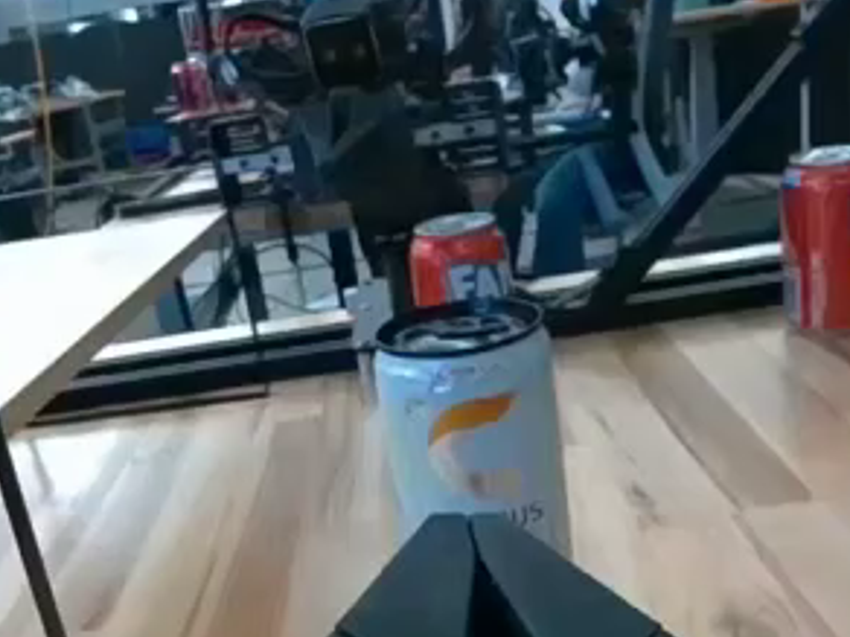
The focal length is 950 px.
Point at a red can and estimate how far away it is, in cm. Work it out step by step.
Location: (831, 181)
Opposite edges: (832, 146), (832, 330)
Size in pixels = 330 − 146 = 184 px
True size ≈ 12.8 cm
Depth = focal length × true size / size in pixels = 950 × 12.8 / 184 = 66.1 cm
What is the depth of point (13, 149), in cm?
375.3
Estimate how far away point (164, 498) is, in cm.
59.4
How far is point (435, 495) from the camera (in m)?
0.304
